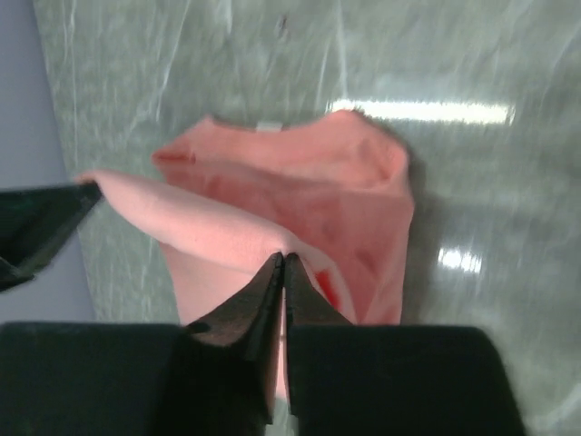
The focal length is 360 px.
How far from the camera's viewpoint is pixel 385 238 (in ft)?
0.69

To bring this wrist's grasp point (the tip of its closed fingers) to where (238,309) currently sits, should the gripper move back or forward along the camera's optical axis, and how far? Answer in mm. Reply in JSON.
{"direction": "back", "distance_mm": 63}

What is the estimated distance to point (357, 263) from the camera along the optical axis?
0.693 ft

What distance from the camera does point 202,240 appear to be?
0.18 m

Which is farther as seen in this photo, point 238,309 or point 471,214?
point 471,214

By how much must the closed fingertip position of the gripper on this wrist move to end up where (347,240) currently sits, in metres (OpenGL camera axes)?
(0.036, 0.004, -0.071)

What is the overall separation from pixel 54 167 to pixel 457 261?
0.68 metres

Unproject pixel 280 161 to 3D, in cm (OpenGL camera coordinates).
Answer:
(-1.2, 4.0, -26.3)

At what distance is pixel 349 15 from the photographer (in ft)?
0.70

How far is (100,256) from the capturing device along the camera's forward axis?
0.59m

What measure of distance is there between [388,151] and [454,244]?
66mm

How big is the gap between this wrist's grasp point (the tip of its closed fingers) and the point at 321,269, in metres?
0.02

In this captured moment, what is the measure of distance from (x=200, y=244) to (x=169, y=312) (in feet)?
1.08

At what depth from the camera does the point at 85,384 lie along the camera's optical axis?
0.100 feet

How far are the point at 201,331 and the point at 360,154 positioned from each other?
171 millimetres

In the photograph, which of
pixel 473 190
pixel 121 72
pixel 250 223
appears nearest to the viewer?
pixel 250 223

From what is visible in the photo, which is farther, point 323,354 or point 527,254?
point 527,254

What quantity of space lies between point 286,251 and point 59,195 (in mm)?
219

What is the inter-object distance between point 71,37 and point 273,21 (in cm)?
37.5

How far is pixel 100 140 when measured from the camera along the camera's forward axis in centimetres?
48.6

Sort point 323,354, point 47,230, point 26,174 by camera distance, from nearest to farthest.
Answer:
point 323,354, point 47,230, point 26,174

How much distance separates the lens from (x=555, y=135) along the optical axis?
0.16 meters

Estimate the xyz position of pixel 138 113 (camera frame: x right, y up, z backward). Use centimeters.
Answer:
(-18.1, 11.6, -40.2)

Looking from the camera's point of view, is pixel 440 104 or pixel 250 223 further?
pixel 440 104

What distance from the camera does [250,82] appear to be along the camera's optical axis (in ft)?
0.91

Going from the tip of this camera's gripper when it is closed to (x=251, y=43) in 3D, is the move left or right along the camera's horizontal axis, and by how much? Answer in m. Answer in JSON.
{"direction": "left", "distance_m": 0.029}

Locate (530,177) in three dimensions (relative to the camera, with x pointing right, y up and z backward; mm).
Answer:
(114, 19, -172)
